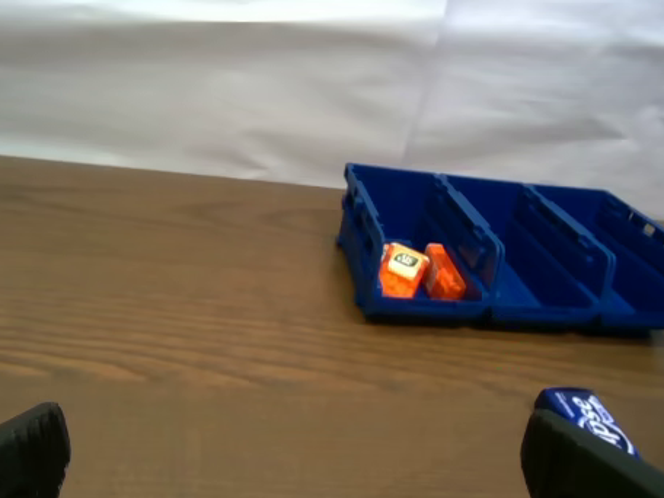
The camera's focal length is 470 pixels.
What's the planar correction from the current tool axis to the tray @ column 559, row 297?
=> right: 22.7 cm, down: 14.3 cm
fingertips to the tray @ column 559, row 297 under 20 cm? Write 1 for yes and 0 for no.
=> 0
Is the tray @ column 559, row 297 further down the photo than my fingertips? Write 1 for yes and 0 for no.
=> 0
